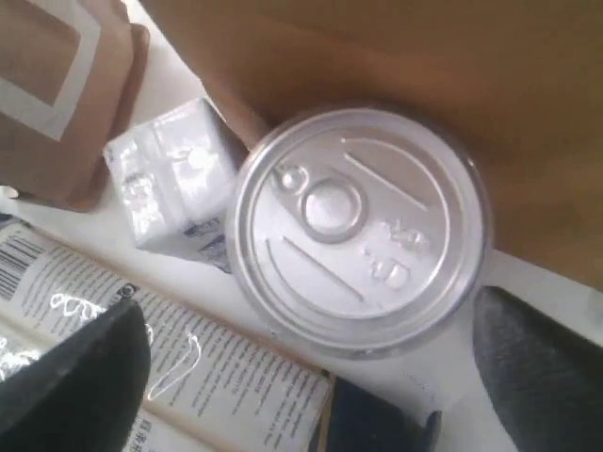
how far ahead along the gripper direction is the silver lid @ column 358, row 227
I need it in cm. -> The silver lid @ column 358, row 227 is 1.7 centimetres ahead.
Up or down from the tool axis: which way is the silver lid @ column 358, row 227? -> Move up.
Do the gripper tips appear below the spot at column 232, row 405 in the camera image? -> No.
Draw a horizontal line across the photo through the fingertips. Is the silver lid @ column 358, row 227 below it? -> No.
